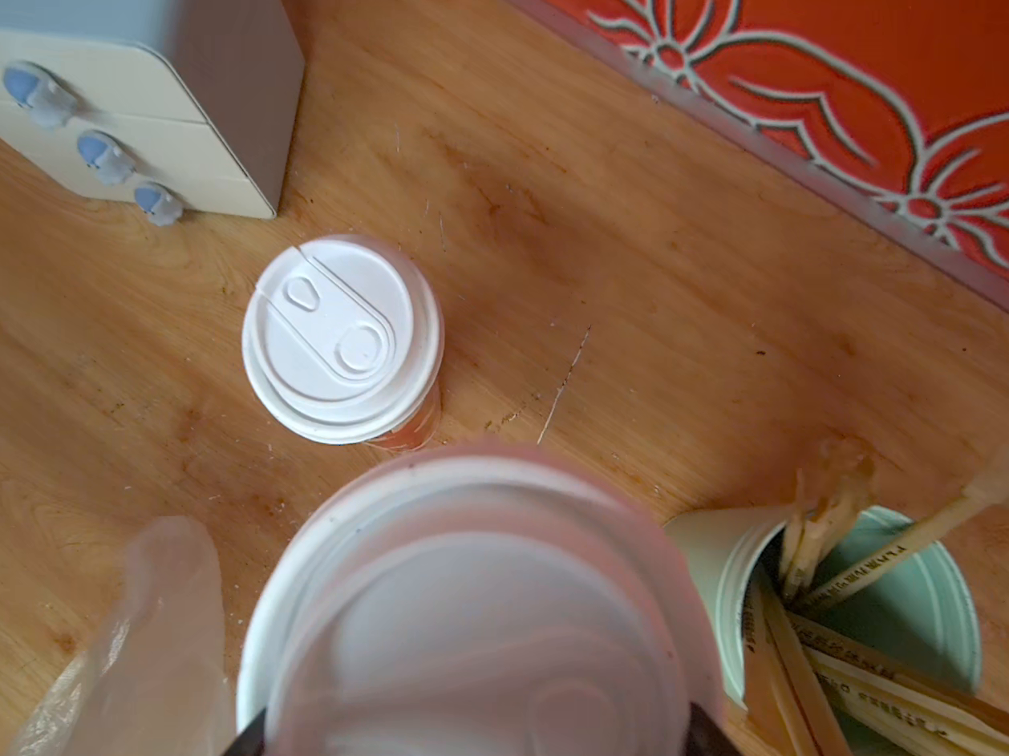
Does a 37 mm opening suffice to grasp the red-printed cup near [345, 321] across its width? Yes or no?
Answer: No
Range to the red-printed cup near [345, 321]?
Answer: 234 mm
